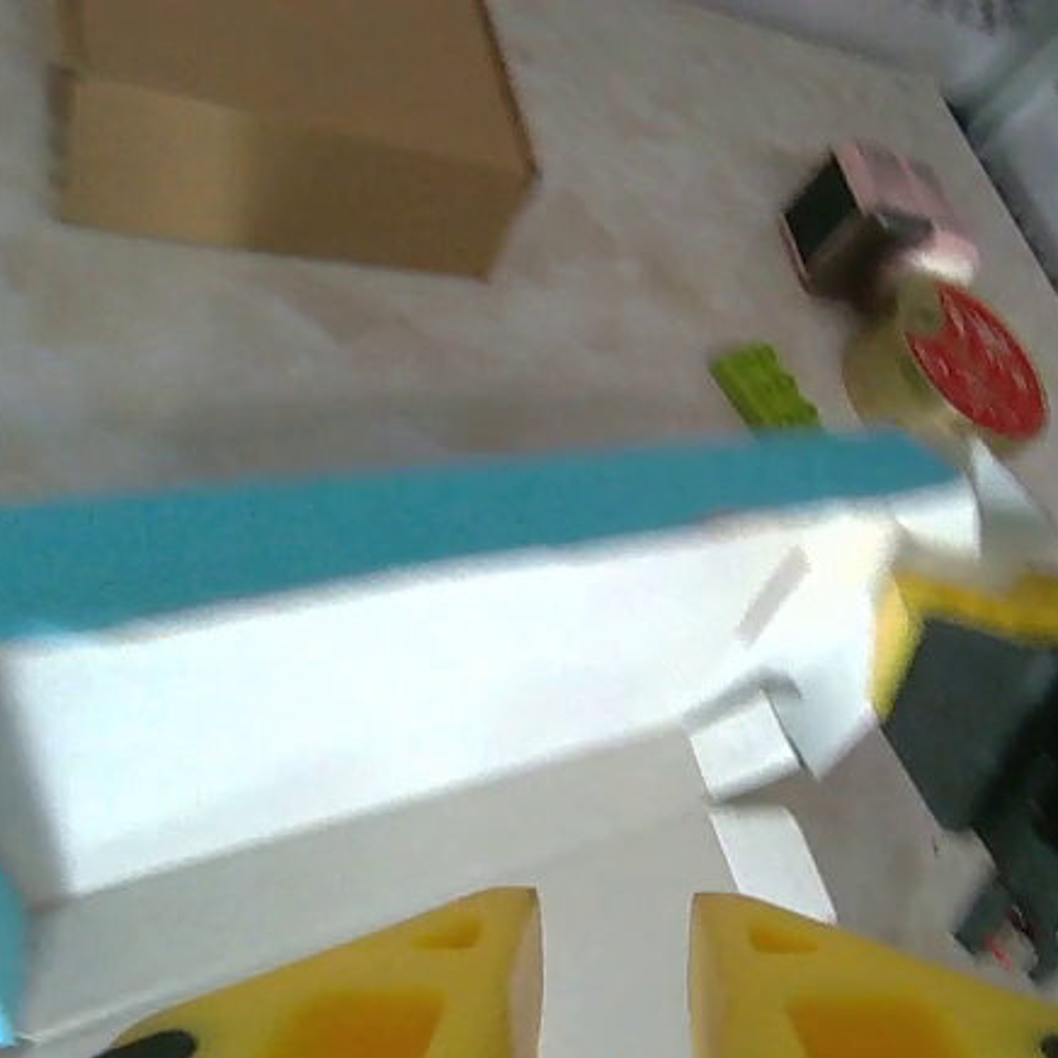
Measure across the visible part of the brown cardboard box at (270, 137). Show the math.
True size: about 15.0 cm
Edges: (59, 137), (527, 137)
Apparent size = 527 - 59 = 468 px
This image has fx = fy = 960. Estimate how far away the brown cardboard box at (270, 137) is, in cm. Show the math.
Distance = focal length * true size / apparent size = 960 * 15.0 / 468 = 30.8 cm
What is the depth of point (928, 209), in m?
0.459
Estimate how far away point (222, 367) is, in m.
0.302
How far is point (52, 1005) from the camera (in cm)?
20.9
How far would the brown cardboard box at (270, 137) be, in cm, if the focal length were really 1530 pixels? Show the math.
Distance = focal length * true size / apparent size = 1530 * 15.0 / 468 = 49.0 cm
